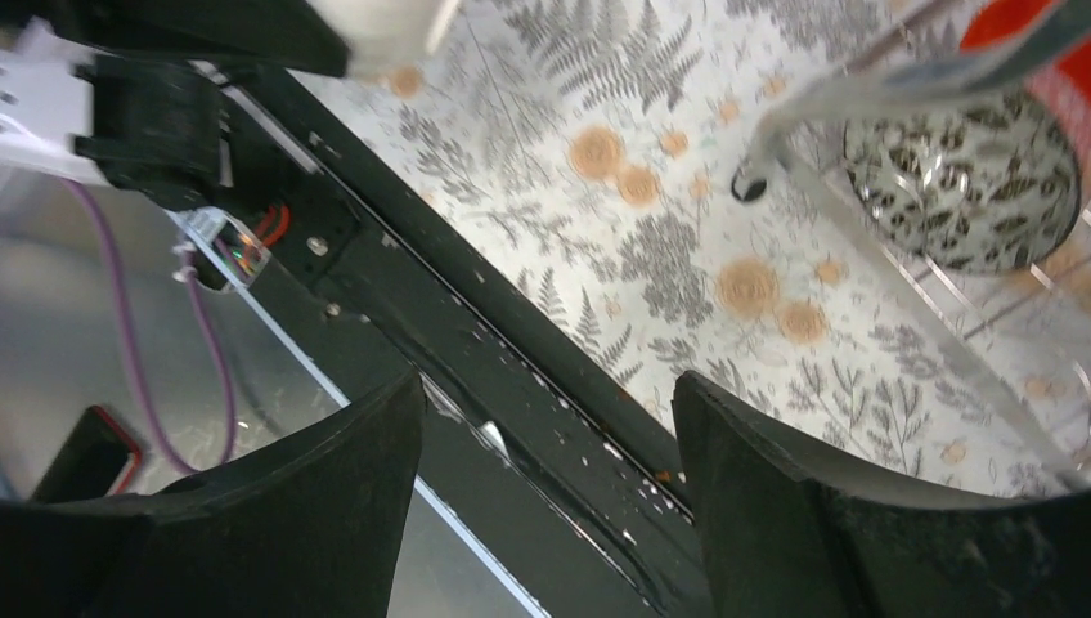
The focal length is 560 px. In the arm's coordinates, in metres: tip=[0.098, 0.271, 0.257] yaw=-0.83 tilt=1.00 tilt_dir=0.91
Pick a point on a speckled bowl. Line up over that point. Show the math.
Speckled bowl: at (964, 174)
Spot straight below the gripper: (643, 375)
Offset right in the picture: about 0.186 m
Offset up in the picture: about 0.112 m
Picture right, in the arm's axes = (cos(yaw), sin(yaw)) = (cos(-0.83), sin(-0.83)) = (0.675, -0.738)
Picture up, in the arm's axes = (-sin(yaw), cos(yaw)) = (0.738, 0.675)
Move = offset right * picture right + offset up * picture up = 0.186 * (0.675, -0.738) + 0.112 * (0.738, 0.675) = (0.208, -0.062) m
Target = tip + move = (0.098, 0.271) + (0.208, -0.062) = (0.306, 0.209) m
Length of the move = sqrt(0.208^2 + (-0.062)^2) = 0.217 m
Lined up to begin with (within 0.02 m)? 0.217 >= 0.02, so no
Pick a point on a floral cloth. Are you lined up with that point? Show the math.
Floral cloth: at (562, 134)
Spot straight below the gripper: (643, 375)
Offset right in the picture: about -0.056 m
Offset up in the picture: about 0.182 m
Picture right, in the arm's axes = (cos(yaw), sin(yaw)) = (cos(-0.83), sin(-0.83)) = (0.675, -0.738)
Picture up, in the arm's axes = (-sin(yaw), cos(yaw)) = (0.738, 0.675)
Move = offset right * picture right + offset up * picture up = -0.056 * (0.675, -0.738) + 0.182 * (0.738, 0.675) = (0.097, 0.164) m
Target = tip + move = (0.098, 0.271) + (0.097, 0.164) = (0.195, 0.435) m
Length of the move = sqrt(0.097^2 + 0.164^2) = 0.191 m
Lined up (within 0.02 m)? 0.191 >= 0.02, so no
